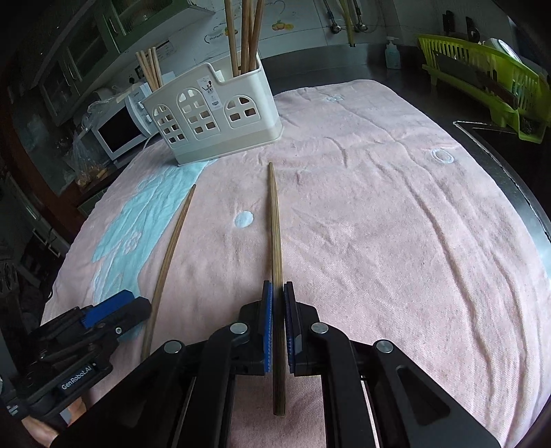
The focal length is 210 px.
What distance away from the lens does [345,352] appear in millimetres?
63

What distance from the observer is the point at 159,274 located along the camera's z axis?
187 millimetres

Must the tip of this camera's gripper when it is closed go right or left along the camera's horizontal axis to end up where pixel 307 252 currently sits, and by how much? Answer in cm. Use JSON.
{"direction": "right", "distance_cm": 2.3}

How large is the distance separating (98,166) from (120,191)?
862 mm

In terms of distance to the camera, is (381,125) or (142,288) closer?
(142,288)

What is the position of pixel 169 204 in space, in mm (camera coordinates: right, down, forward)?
(-145, -42, 265)

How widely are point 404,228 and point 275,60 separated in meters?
1.053

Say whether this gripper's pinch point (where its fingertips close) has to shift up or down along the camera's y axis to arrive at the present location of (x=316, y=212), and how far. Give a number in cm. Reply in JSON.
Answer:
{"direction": "up", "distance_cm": 5.5}

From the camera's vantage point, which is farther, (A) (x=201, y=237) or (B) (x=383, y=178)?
(A) (x=201, y=237)

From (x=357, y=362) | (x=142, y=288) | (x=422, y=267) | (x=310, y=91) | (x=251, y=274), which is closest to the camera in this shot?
(x=357, y=362)

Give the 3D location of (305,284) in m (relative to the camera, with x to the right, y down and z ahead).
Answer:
(0.020, 0.033, 0.137)

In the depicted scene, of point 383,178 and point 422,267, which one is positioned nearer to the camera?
point 422,267

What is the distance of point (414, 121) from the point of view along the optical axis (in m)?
0.229

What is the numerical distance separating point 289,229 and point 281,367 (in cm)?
10.5

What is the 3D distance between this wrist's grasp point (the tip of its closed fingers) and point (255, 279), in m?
0.028

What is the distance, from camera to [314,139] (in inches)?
9.95

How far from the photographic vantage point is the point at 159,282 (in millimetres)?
174

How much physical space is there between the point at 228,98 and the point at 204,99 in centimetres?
3.5

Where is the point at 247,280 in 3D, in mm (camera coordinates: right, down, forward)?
(-20, 34, 154)

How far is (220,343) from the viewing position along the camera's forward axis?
6.9 cm

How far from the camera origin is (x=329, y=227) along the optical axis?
0.529ft

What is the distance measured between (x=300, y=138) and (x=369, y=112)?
0.434ft

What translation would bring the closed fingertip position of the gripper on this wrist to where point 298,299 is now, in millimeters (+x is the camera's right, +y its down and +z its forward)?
(14, 5, 3)

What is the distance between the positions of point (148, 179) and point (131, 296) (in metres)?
0.295

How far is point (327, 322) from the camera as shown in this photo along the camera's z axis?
0.383ft

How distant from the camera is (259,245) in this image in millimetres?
170

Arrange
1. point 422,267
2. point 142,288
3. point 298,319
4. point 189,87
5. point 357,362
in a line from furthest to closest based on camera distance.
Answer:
point 189,87
point 142,288
point 422,267
point 298,319
point 357,362
